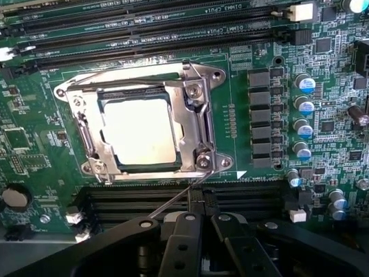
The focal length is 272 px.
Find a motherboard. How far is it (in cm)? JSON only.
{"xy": [22, 146], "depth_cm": 18.6}
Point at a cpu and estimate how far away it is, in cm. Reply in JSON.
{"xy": [137, 128], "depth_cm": 15.9}
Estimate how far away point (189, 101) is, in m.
0.150
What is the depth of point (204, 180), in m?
0.176
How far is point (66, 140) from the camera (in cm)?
17.9
